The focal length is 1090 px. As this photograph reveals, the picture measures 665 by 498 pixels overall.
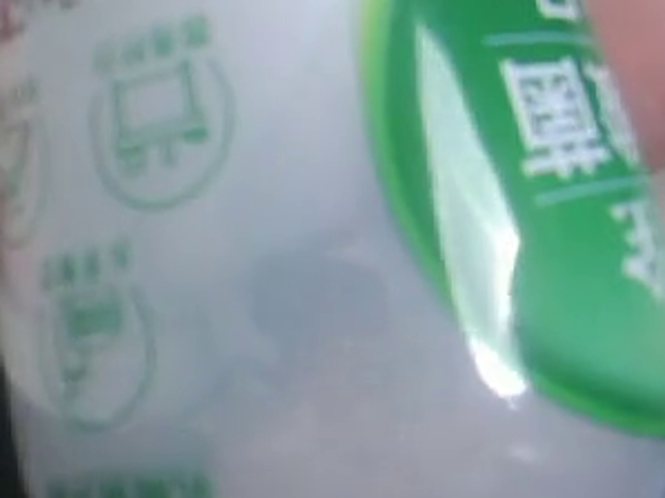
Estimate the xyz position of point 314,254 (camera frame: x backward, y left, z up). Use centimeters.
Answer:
(-8.4, 0.1, 0.0)

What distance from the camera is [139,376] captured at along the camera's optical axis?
87 mm

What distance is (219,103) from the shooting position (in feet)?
0.28

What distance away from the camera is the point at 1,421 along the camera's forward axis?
100 mm

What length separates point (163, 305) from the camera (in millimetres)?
86

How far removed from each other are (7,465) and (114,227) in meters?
0.03

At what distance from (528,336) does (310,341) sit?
0.02 meters

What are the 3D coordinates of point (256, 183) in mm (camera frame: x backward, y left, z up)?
(-84, 6, 5)

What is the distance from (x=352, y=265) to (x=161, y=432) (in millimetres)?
20

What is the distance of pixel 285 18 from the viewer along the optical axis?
8.4cm

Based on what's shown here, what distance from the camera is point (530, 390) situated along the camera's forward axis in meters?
0.09

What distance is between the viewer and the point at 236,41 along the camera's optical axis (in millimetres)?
85

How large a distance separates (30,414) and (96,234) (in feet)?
0.05

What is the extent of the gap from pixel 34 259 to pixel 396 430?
0.03 m

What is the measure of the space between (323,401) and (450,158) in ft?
0.07

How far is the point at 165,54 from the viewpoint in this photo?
0.281 ft

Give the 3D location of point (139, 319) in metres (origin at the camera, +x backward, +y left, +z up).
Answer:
(-0.087, 0.015, -0.005)

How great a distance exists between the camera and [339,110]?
84 millimetres
